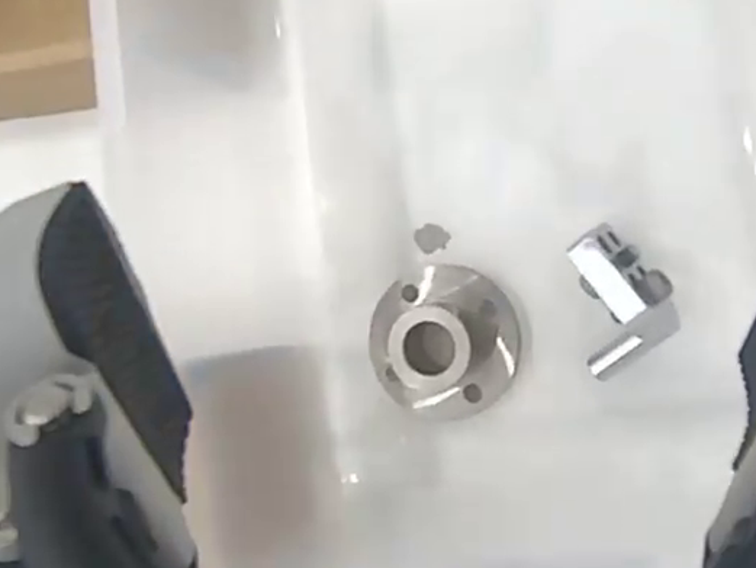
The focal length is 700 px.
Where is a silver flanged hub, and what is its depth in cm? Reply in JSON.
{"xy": [444, 331], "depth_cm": 25.0}
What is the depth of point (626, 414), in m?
0.241
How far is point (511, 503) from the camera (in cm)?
25.0
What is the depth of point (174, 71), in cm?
23.5
